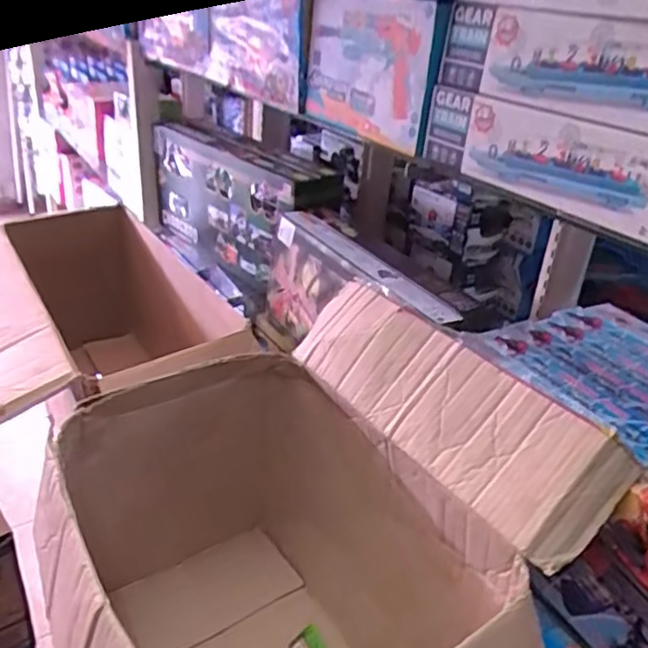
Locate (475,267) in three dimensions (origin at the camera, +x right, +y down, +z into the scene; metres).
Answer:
(0.274, -0.101, 1.135)

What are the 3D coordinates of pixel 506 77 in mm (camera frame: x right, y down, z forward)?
(167, -226, 575)

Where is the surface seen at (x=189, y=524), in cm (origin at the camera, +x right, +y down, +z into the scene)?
(-19.1, 28.5, 89.5)

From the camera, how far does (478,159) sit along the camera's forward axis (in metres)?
0.63

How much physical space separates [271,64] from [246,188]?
30.8cm

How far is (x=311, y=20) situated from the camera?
2.571ft

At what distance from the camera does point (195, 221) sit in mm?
1408

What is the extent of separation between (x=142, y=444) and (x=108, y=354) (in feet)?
2.44

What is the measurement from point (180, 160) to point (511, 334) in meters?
0.84

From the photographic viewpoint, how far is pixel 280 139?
4.811 ft

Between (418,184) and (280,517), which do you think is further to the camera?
(418,184)

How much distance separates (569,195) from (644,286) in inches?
22.64

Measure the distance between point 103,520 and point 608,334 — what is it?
693 millimetres

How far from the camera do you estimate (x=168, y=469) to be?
2.729ft

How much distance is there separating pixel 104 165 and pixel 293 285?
1.04 metres

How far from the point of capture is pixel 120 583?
0.88 metres

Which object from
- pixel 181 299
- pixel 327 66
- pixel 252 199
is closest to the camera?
pixel 327 66

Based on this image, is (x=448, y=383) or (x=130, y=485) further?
(x=130, y=485)

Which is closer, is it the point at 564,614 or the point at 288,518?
the point at 564,614

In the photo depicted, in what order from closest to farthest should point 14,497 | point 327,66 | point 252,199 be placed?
1. point 327,66
2. point 252,199
3. point 14,497

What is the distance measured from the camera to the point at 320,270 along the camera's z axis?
0.95m

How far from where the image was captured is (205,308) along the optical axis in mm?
1326

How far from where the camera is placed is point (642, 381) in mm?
706
